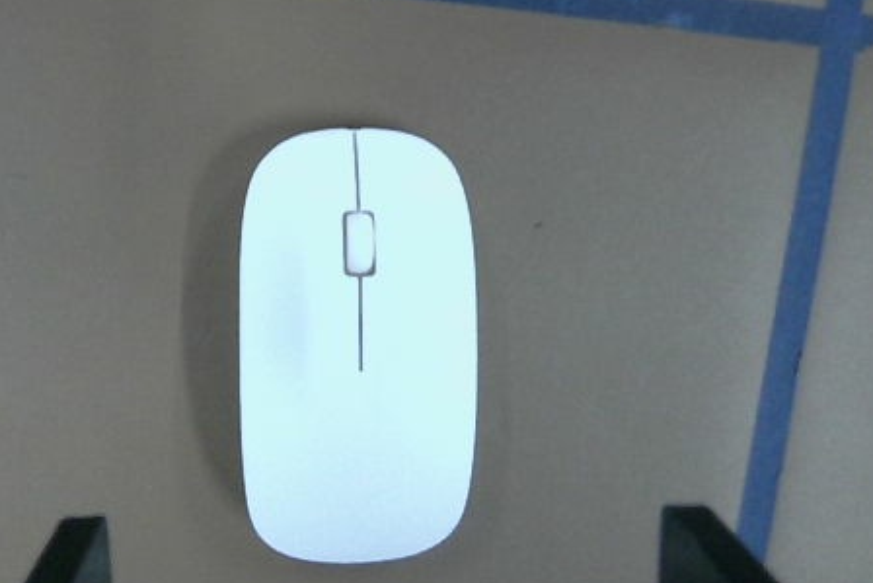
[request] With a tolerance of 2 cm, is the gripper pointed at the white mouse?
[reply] nope
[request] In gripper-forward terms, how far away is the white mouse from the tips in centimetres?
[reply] around 6.5 cm
